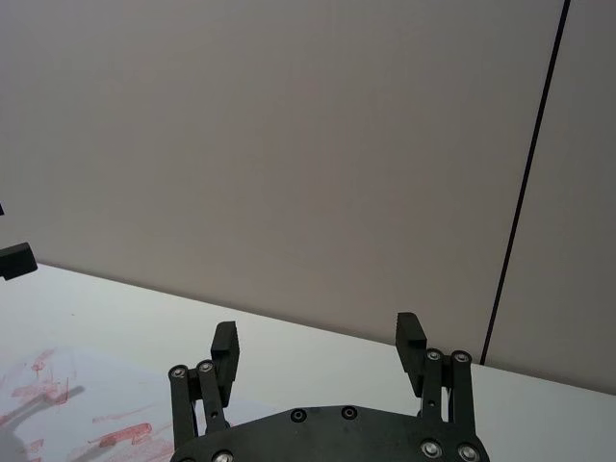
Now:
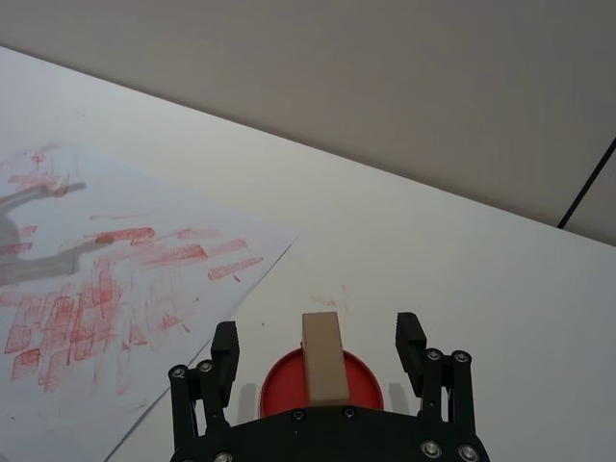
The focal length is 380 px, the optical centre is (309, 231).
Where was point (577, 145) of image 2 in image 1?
[475, 301]
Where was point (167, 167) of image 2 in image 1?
[155, 359]
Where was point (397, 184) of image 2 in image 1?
[349, 345]
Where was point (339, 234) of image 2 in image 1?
[307, 402]
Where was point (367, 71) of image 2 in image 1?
[311, 260]
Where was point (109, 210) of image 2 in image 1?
[108, 410]
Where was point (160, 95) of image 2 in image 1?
[139, 285]
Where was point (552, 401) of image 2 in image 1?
out of view
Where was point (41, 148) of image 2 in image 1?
[39, 355]
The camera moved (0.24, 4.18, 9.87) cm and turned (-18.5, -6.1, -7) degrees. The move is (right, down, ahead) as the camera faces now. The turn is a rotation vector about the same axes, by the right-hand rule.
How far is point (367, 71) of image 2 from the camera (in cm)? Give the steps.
Match in image 1: (311, 260)
Lens distortion: small
Corrected for the turn = (311, 260) rotated by (18.5, 6.1, 7) degrees = (357, 138)
Disparity in y = 138 - 71 = 67 px
Pixels from centre = 138 - 231 = -93 px
Depth = (focal length * move down - pixels from centre * move ahead) / disparity = (380 * 4.18 - (-93) * 9.87) / 67 = (1588.4 - (-917.91)) / 67 = 2506.31 / 67 = 37.4 cm
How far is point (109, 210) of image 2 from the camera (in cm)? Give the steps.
Match in image 1: (108, 410)
Lens distortion: small
Corrected for the turn = (108, 410) rotated by (18.5, 6.1, 7) degrees = (160, 252)
Disparity in x = 160 - 109 = 51 px
Pixels from centre = 160 - 309 = -149 px
Depth = (focal length * move right - pixels from centre * move ahead) / disparity = (380 * 0.24 - (-149) * 9.87) / 51 = (91.2 - (-1470.63)) / 51 = 1561.83 / 51 = 30.6 cm
